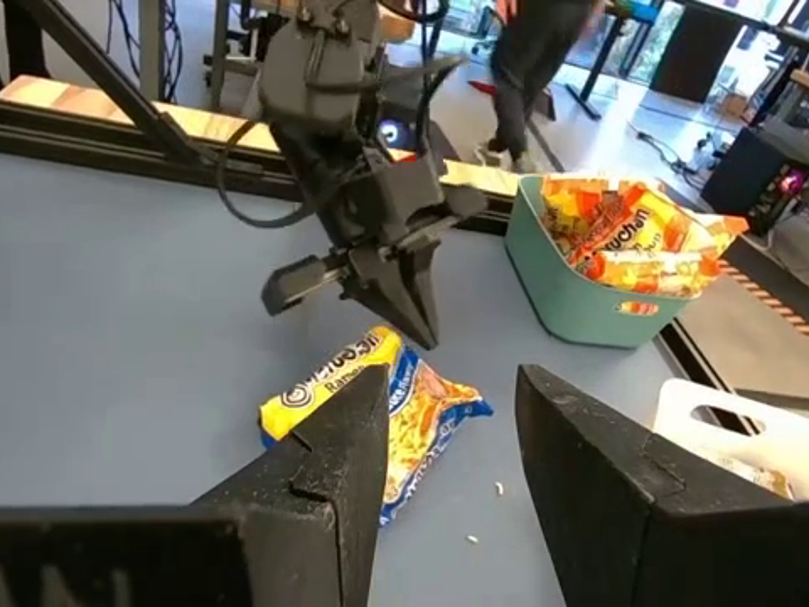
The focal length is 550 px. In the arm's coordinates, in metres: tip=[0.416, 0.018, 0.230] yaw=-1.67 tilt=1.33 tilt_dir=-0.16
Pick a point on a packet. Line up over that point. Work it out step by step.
Packet: pixel (428, 402)
Where the gripper would land: below the picture
Gap right in the picture ≈ 0.046 m
Gap up in the picture ≈ 0.188 m
Picture right, in the arm's axes = (cos(yaw), sin(yaw)) = (cos(-1.67), sin(-1.67)) = (-0.099, -0.995)
Picture up, in the arm's axes = (-sin(yaw), cos(yaw)) = (0.995, -0.099)
Move = gap right × picture right + gap up × picture up = 0.046 × (-0.099, -0.995) + 0.188 × (0.995, -0.099) = (0.183, -0.064) m
New position = tip + move = (0.416, 0.018) + (0.183, -0.064) = (0.599, -0.046) m
Length of the move = √(0.183² + (-0.064)²) = 0.194 m
Already lined up (within 0.02 m)? 0.194 ≥ 0.02, so no
